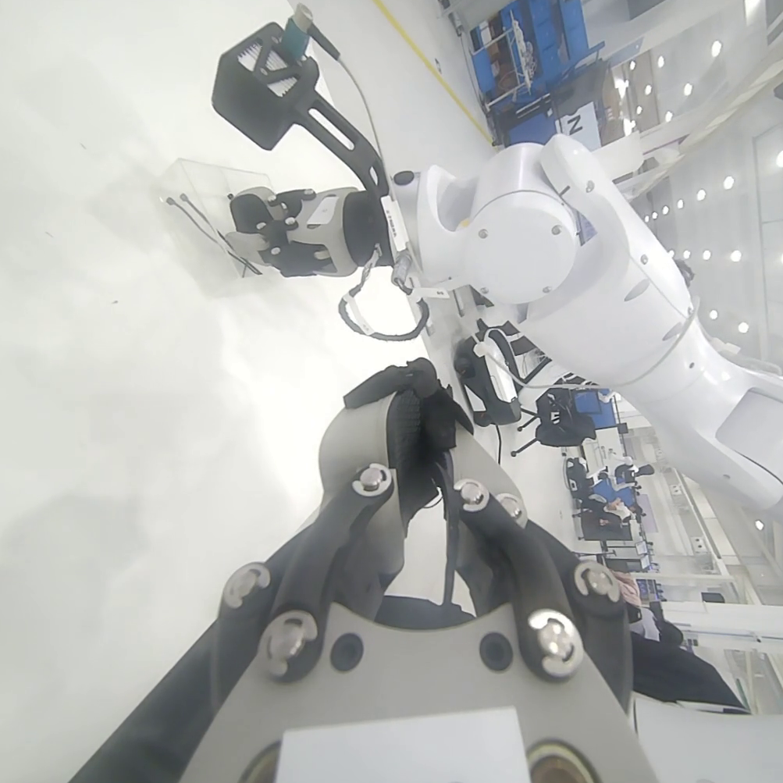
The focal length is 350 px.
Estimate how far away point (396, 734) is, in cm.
5.1
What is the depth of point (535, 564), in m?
0.074
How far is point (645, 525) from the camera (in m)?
4.885
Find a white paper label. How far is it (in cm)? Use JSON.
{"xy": [458, 766], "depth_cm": 4.8}
